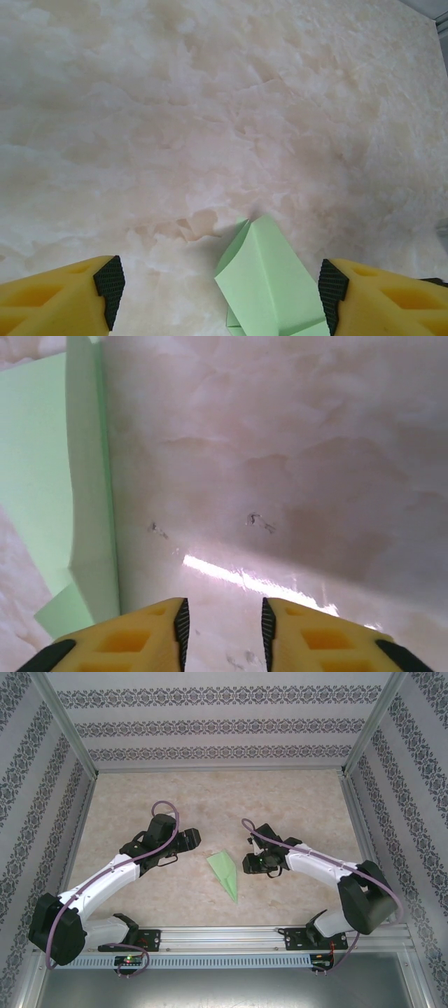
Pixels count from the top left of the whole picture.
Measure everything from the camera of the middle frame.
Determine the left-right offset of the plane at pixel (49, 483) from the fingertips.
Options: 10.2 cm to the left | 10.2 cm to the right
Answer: 10.2 cm to the left
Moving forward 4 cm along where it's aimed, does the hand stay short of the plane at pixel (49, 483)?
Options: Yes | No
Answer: Yes
